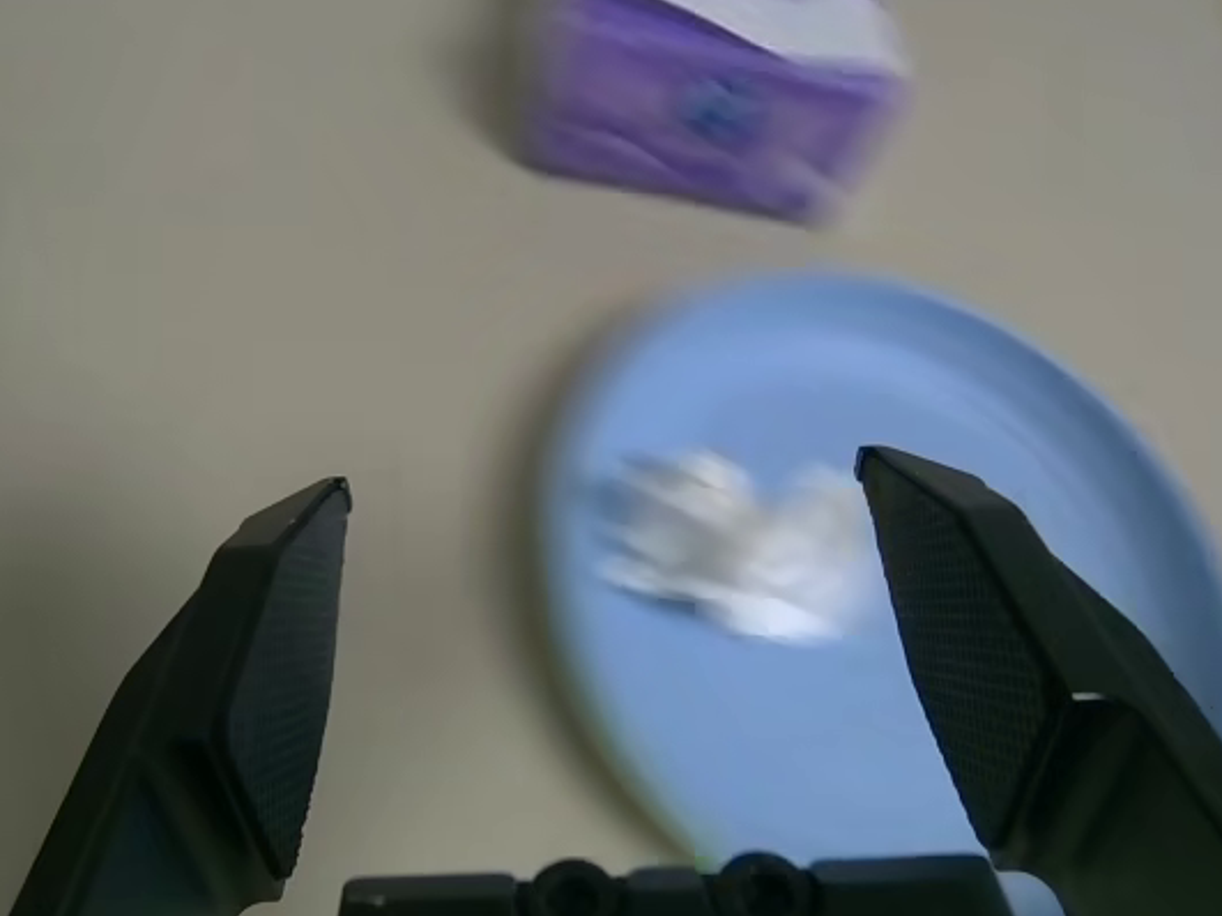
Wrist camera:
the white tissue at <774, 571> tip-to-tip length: 7.8 cm.
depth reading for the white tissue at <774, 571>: 25.5 cm.
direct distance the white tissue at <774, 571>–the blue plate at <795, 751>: 4.8 cm.
